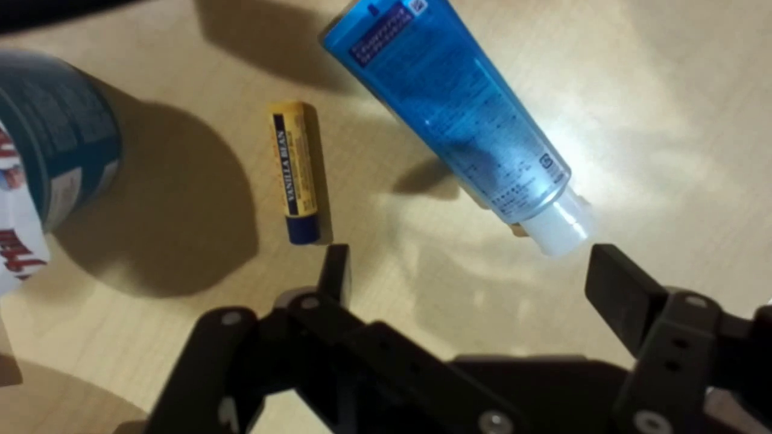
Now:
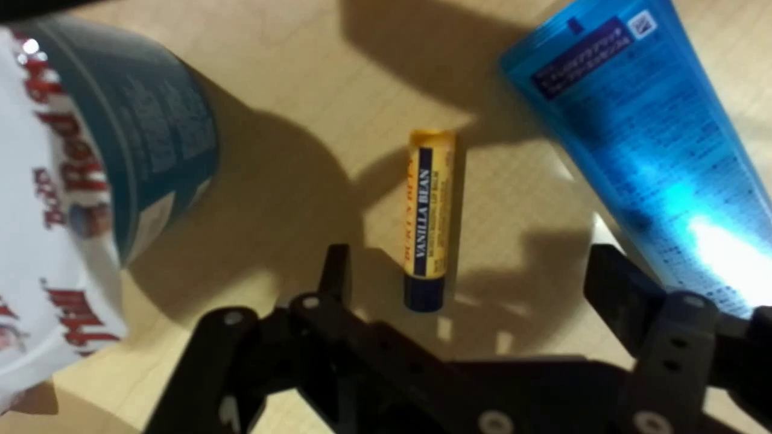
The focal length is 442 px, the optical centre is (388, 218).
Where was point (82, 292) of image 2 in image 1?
[12, 230]
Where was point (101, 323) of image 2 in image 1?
[30, 252]
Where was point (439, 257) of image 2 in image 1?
[307, 198]
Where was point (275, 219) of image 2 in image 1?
[177, 188]
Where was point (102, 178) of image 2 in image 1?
[12, 148]
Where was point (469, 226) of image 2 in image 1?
[332, 173]
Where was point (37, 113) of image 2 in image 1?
out of view
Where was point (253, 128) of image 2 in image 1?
[145, 117]
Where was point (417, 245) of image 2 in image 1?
[287, 191]
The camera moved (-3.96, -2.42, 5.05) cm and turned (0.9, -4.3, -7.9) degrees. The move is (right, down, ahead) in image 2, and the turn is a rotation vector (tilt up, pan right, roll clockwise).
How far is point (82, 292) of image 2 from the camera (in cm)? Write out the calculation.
Match in image 1: (12, 230)
Lens distortion: small
Without the rotation = (12, 230) rotated by (-0.9, 4.3, 7.9) degrees = (67, 189)
Parallax in y = 189 - 292 = -103 px
Pixels from centre = 189 - 218 = -29 px
Depth = (focal length * move down - pixels from centre * move ahead) / parallax = (442 * (-2.42) - (-29) * 5.05) / (-103) = (-1069.64 - (-146.45)) / (-103) = -923.19 / (-103) = 9.0 cm
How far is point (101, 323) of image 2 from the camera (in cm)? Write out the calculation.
Match in image 1: (30, 252)
Lens distortion: small
Without the rotation = (30, 252) rotated by (-0.9, 4.3, 7.9) degrees = (80, 212)
Parallax in y = 212 - 323 = -111 px
Pixels from centre = 212 - 218 = -6 px
Depth = (focal length * move down - pixels from centre * move ahead) / parallax = (442 * (-2.42) - (-6) * 5.05) / (-111) = (-1069.64 - (-30.3)) / (-111) = -1039.34 / (-111) = 9.4 cm
